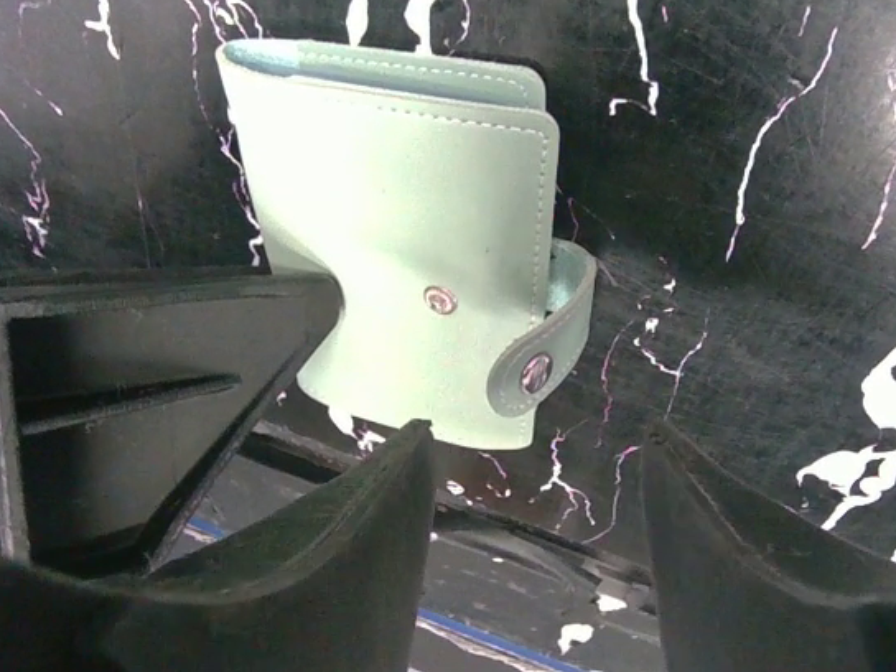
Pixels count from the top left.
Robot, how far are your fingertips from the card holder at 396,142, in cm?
6.9 cm
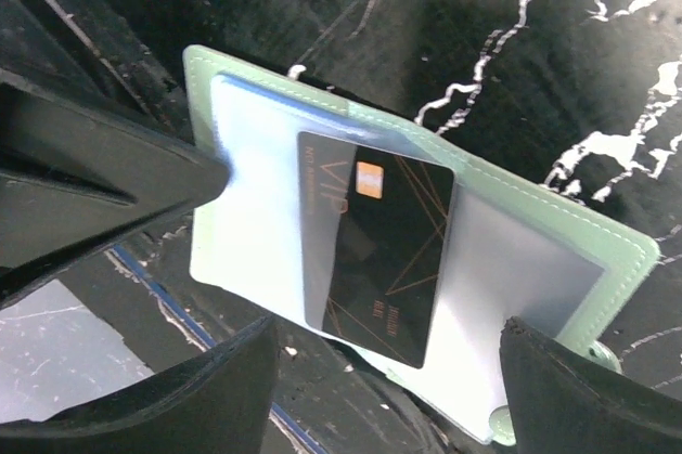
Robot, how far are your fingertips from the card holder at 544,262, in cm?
5.2 cm
